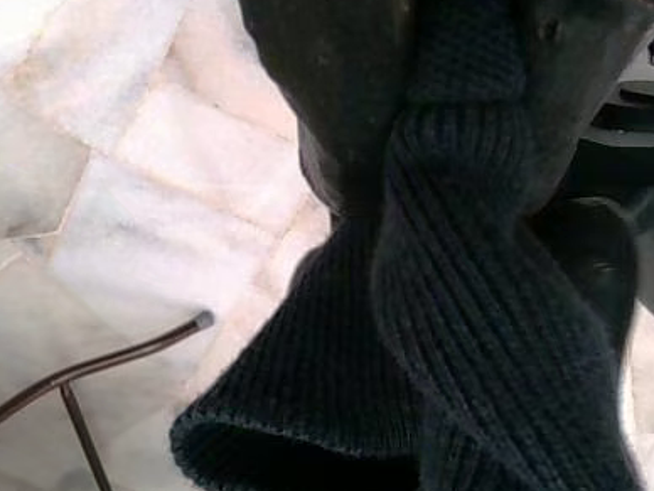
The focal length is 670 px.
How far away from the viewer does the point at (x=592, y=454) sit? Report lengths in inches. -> 2.3
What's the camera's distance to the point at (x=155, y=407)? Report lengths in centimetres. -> 125.0
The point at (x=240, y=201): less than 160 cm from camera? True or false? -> True.
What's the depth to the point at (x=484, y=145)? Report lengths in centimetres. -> 6.1
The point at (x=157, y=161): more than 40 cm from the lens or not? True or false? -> True.
